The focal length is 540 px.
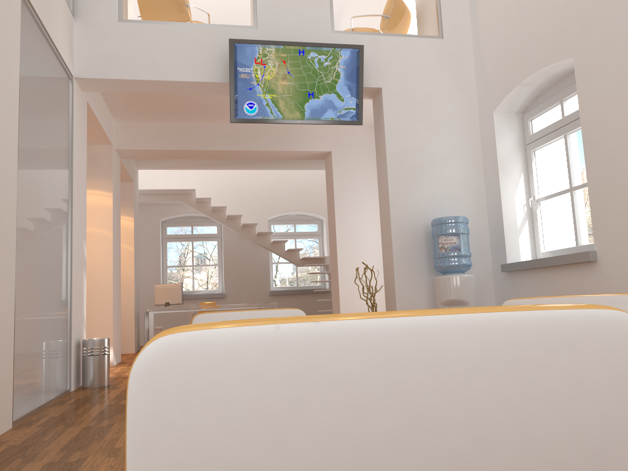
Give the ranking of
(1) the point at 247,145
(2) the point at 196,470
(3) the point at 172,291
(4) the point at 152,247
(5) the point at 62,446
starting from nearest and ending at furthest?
1. (2) the point at 196,470
2. (5) the point at 62,446
3. (1) the point at 247,145
4. (3) the point at 172,291
5. (4) the point at 152,247

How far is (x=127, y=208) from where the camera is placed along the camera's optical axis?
959 cm

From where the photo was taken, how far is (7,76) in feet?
11.5

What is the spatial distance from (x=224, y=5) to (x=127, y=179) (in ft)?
15.1

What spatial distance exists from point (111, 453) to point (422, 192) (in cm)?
414

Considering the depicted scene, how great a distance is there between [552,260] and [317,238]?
7979mm

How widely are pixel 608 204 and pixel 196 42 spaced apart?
4.14m

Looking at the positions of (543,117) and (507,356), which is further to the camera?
(543,117)

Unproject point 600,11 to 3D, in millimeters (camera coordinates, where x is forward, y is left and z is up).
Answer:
(4218, -2224, 1734)

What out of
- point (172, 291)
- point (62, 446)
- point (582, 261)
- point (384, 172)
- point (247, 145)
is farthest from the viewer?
point (172, 291)

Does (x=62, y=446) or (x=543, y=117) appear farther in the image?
(x=543, y=117)

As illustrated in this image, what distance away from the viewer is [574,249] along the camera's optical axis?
199 inches

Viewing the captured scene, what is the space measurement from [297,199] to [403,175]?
21.3 feet

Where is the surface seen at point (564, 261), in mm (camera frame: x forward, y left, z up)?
(4608, -2123, -221)

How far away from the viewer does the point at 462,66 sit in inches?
242

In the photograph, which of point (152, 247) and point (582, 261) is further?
point (152, 247)

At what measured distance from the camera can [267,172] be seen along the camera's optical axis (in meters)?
12.1

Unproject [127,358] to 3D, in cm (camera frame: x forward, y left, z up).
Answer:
(829, 285, -187)

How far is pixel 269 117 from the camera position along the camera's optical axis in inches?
219

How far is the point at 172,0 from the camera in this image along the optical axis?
5631 mm

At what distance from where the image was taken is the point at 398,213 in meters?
5.78

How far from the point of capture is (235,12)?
5746mm

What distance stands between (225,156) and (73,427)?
5499mm
